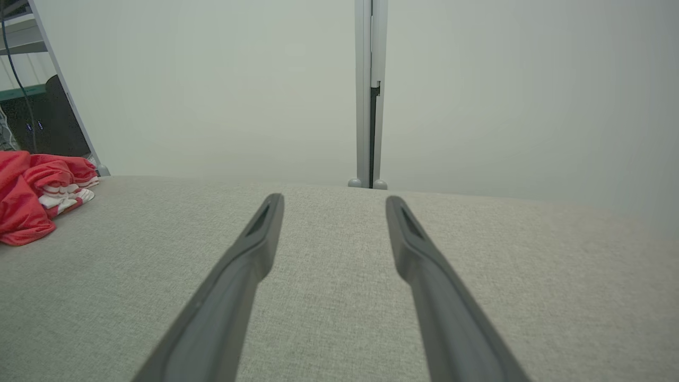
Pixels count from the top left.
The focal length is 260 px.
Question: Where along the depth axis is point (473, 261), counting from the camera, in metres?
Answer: approximately 0.26 metres

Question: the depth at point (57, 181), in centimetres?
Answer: approximately 36 centimetres

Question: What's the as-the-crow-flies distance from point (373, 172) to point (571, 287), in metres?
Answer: approximately 0.51 metres

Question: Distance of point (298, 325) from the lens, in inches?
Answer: approximately 8 inches

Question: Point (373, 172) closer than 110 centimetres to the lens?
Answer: yes

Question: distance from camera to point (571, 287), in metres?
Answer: approximately 0.23 metres

